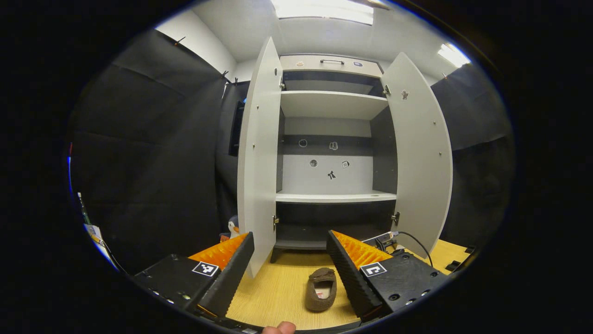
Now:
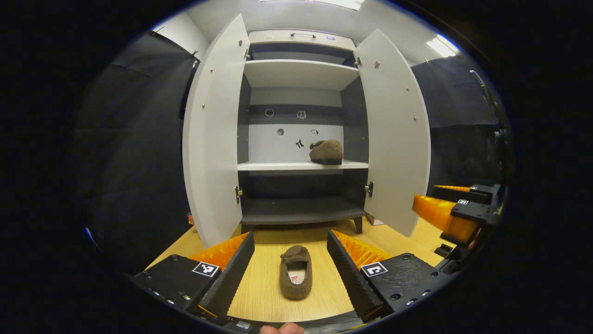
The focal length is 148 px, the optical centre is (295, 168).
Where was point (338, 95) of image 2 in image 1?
[367, 125]
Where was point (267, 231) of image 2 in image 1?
[296, 254]
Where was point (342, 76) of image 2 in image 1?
[371, 106]
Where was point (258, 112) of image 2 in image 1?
[292, 142]
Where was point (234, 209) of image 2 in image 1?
[270, 235]
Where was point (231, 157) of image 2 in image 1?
[271, 186]
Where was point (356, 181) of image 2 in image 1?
[383, 211]
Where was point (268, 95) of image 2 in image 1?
[302, 125]
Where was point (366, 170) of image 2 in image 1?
[393, 202]
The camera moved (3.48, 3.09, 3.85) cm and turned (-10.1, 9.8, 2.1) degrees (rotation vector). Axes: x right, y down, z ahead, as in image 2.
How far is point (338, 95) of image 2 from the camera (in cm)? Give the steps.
Match in image 1: (367, 125)
Lens distortion: too large to triangulate
Depth ≈ 66.6 cm
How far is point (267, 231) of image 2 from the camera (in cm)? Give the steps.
Match in image 1: (296, 254)
Lens distortion: too large to triangulate
Depth ≈ 54.5 cm
